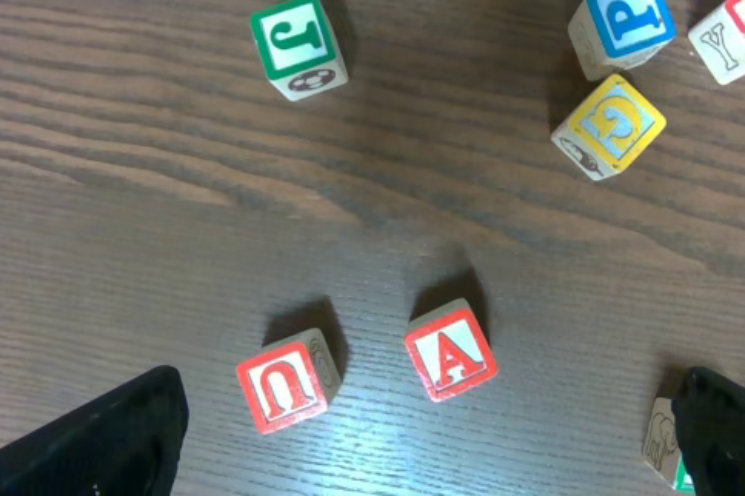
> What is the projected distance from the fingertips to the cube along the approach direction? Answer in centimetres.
8.3 cm
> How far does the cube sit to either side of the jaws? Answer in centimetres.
Right by 0.9 cm
